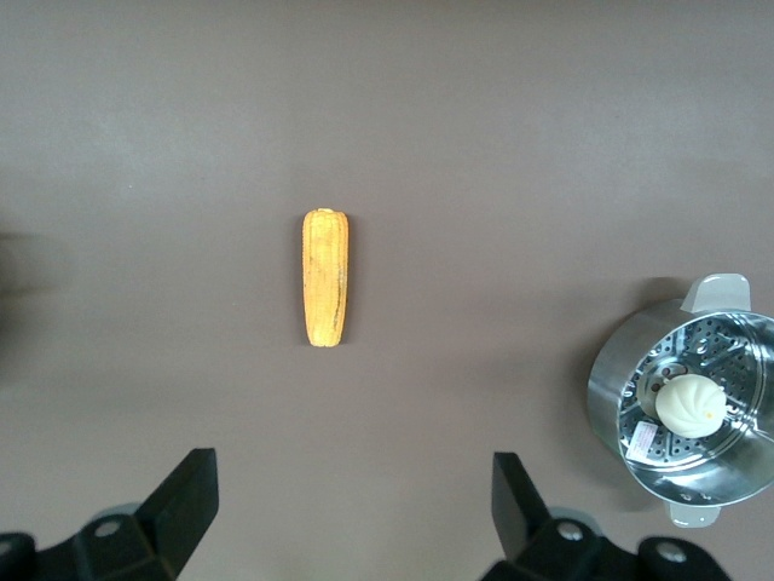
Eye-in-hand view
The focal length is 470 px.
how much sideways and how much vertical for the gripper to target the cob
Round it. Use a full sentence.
The planar move that aligns the end effector with the cob is 6 centimetres to the left and 4 centimetres up.
